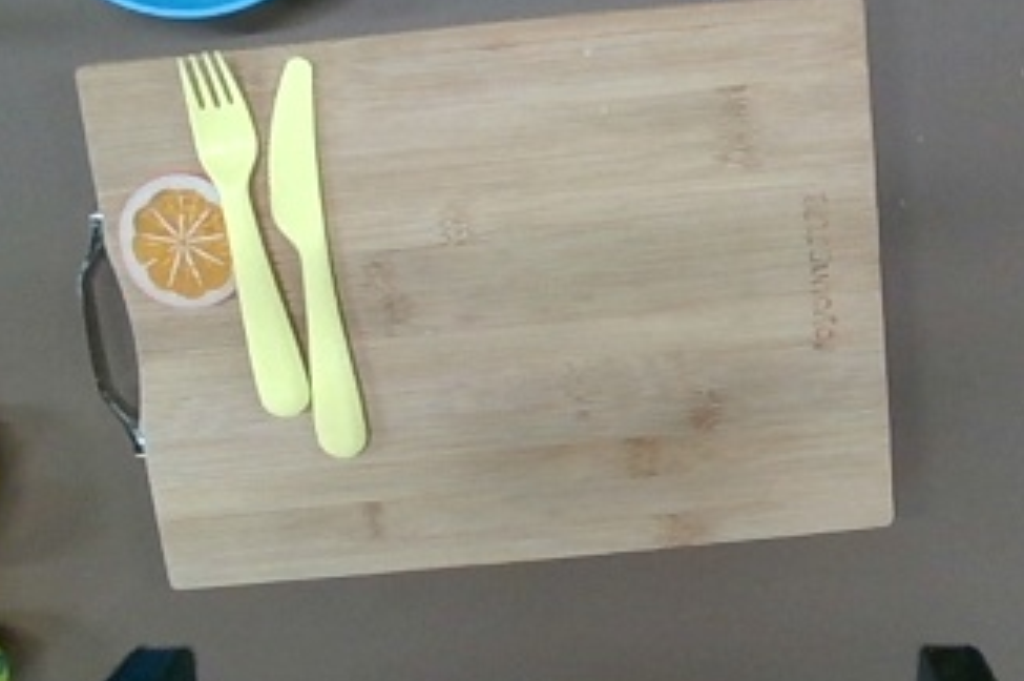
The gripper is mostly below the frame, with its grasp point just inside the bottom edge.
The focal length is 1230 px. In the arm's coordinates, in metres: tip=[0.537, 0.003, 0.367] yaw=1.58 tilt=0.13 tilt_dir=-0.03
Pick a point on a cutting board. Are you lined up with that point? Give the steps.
Cutting board: at (609, 215)
Spot straight below the gripper: (616, 172)
Offset right in the image: about -0.003 m
Offset up in the image: about -0.019 m
Image right, in the arm's axes = (cos(yaw), sin(yaw)) = (cos(1.58), sin(1.58)) = (-0.009, 1.000)
Image up, in the arm's axes = (-sin(yaw), cos(yaw)) = (-1.000, -0.009)
Move = offset right * image right + offset up * image up = -0.003 * (-0.009, 1.000) + (-0.019) * (-1.000, -0.009) = (0.019, -0.003) m
Goal = tip + move = (0.537, 0.003) + (0.019, -0.003) = (0.556, 0.000) m
Distance to move = sqrt(0.019^2 + (-0.003)^2) = 0.019 m
Lined up (within 0.02 m)? 0.019 < 0.02, so yes
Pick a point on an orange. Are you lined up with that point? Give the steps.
Orange: at (174, 231)
Spot straight below the gripper: (616, 172)
Offset right in the image: about -0.187 m
Offset up in the image: about -0.020 m
Image right, in the arm's axes = (cos(yaw), sin(yaw)) = (cos(1.58), sin(1.58)) = (-0.009, 1.000)
Image up, in the arm's axes = (-sin(yaw), cos(yaw)) = (-1.000, -0.009)
Move = offset right * image right + offset up * image up = -0.187 * (-0.009, 1.000) + (-0.020) * (-1.000, -0.009) = (0.022, -0.187) m
Goal = tip + move = (0.537, 0.003) + (0.022, -0.187) = (0.559, -0.184) m
Distance to move = sqrt(0.022^2 + (-0.187)^2) = 0.188 m
Lined up (within 0.02 m)? 0.188 >= 0.02, so no
